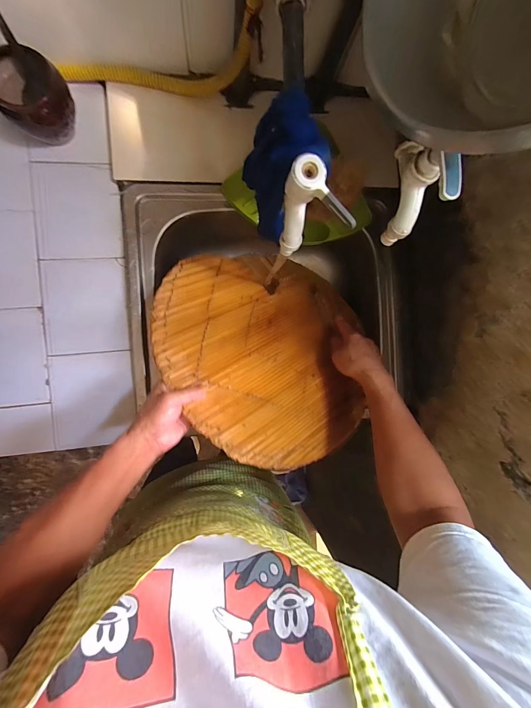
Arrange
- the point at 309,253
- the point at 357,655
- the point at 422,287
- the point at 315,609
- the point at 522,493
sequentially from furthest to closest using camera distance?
the point at 309,253, the point at 422,287, the point at 522,493, the point at 315,609, the point at 357,655

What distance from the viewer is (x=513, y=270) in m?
0.361

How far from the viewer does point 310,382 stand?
1.645ft

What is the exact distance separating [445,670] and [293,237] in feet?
1.143

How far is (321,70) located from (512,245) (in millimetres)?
410

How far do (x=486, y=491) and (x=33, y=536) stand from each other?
0.536 m

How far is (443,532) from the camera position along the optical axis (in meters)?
0.273

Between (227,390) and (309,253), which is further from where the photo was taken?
(309,253)

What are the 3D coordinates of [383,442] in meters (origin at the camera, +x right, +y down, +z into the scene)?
(0.154, 0.115, 0.392)

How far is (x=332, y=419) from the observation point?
49.8 centimetres

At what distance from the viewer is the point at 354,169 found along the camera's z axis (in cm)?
46.8

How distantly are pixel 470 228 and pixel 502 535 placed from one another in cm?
41.3

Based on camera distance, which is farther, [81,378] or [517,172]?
[81,378]

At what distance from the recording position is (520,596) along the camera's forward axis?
0.687 ft

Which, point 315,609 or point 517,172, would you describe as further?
point 517,172

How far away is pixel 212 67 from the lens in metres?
0.476

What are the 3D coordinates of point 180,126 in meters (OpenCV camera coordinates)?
(-0.139, -0.373, 0.495)

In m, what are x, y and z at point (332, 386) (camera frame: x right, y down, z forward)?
(0.114, 0.055, 0.512)

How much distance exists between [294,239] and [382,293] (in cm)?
29.6

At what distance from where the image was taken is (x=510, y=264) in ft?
1.195

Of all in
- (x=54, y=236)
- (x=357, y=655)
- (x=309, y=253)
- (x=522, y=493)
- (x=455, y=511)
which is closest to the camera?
(x=357, y=655)

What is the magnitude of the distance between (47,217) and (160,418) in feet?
1.255

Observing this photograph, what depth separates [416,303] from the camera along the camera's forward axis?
22.18 inches
